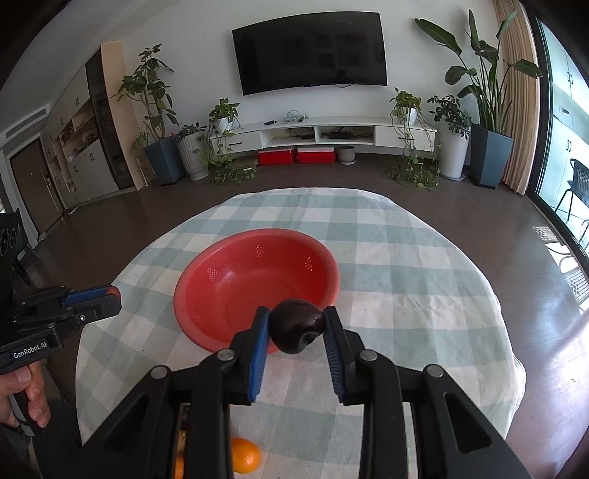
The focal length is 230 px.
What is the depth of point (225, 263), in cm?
31.7
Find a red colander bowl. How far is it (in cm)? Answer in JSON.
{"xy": [254, 268], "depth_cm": 33.4}
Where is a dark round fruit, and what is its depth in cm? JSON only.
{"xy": [295, 321], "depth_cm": 10.5}
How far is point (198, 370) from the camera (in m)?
0.07
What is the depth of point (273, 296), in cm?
30.1
